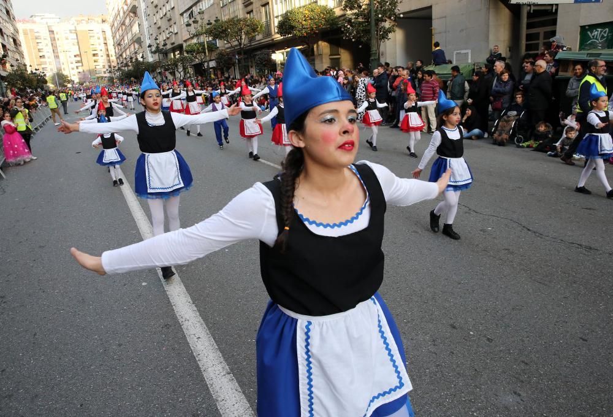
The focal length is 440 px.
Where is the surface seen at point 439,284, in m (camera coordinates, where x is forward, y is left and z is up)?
(4.27, -1.29, -0.73)

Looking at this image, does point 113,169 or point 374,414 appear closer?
point 374,414

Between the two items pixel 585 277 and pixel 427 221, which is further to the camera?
pixel 427 221

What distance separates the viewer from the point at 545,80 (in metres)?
10.4

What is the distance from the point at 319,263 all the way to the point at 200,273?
3.46 meters

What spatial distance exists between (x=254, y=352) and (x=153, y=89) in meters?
3.19

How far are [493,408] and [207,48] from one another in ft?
175

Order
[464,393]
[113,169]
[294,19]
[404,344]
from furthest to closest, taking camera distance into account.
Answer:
[294,19] > [113,169] > [404,344] > [464,393]

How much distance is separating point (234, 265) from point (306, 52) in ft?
103

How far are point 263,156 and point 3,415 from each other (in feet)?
29.9

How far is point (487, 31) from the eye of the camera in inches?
711

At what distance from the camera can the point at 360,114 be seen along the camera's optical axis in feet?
43.3

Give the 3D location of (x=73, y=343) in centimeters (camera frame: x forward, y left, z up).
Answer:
(365, 192, -112)

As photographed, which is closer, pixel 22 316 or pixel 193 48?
pixel 22 316

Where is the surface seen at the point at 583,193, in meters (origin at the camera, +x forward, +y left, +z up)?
(6.84, -4.29, 0.23)

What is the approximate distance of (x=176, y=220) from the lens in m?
5.13

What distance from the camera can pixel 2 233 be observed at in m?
6.69

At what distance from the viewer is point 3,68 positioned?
4644cm

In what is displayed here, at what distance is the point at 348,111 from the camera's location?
1.66 meters

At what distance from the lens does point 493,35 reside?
18062 millimetres

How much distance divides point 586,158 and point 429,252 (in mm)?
4021

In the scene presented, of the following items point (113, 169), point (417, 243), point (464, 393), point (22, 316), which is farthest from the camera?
point (113, 169)

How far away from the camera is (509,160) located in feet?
31.0
